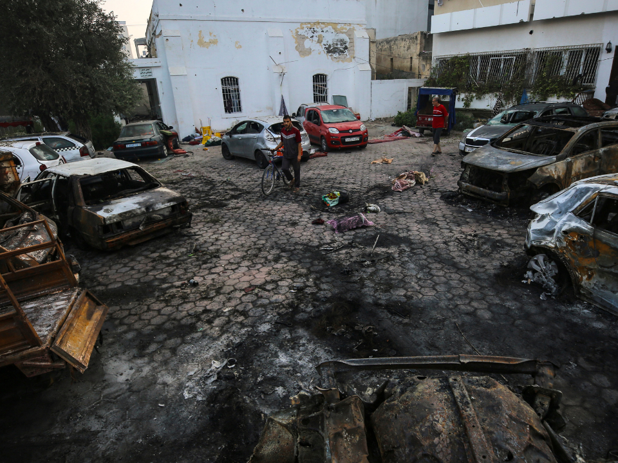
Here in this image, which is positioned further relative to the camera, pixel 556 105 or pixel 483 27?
pixel 483 27

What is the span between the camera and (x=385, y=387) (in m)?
2.43

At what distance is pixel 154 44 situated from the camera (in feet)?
70.2

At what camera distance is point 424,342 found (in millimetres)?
3807

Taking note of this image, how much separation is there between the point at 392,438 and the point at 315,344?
1.90 m

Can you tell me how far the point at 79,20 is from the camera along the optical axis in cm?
1320

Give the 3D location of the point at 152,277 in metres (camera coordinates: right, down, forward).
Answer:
(-2.34, 0.69, 5.42)

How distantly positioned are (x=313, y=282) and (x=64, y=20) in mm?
14094

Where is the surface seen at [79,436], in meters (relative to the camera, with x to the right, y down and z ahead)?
(-1.87, 1.68, 2.96)

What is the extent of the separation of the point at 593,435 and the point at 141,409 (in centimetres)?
365

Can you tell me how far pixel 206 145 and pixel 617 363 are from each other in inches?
664

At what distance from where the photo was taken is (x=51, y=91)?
42.0ft

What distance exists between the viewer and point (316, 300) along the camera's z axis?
4658 mm

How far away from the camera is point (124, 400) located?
3.30 m

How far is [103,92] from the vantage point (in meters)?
13.9

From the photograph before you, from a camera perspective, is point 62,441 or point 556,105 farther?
point 556,105

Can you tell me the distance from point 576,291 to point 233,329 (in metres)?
3.94

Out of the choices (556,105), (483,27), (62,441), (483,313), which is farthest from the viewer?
(483,27)

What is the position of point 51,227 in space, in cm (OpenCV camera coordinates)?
(-381, -6, 536)

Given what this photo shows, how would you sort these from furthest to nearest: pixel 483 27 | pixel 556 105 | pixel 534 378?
1. pixel 483 27
2. pixel 556 105
3. pixel 534 378

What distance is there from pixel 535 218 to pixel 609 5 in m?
16.0

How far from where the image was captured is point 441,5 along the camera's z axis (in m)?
21.6

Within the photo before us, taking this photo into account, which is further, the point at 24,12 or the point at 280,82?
the point at 280,82
